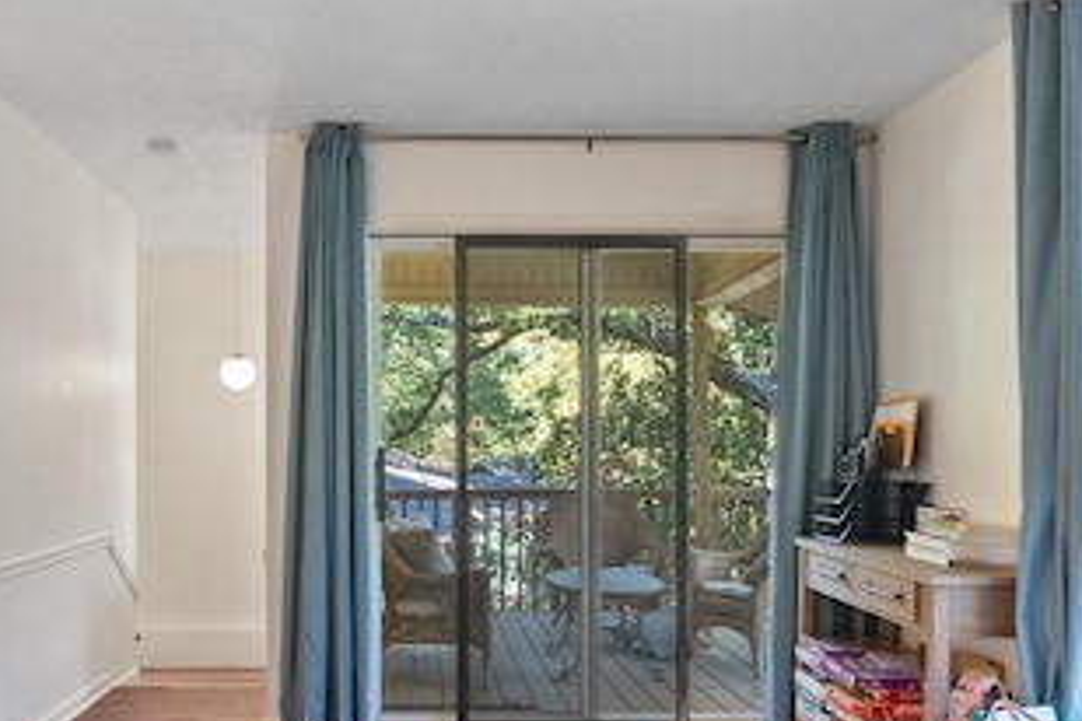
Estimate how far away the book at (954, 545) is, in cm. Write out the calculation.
Endpoints: (904, 543), (1018, 547)
Physical size ~ 36.4 cm
Size in pixels = sqrt((1018 - 904)**2 + (547 - 543)**2) = 114 px
Focal length ~ 1000 px
Distance from the camera = focal length * physical size / size in pixels = 1000 * 36.4 / 114 = 319.3 cm
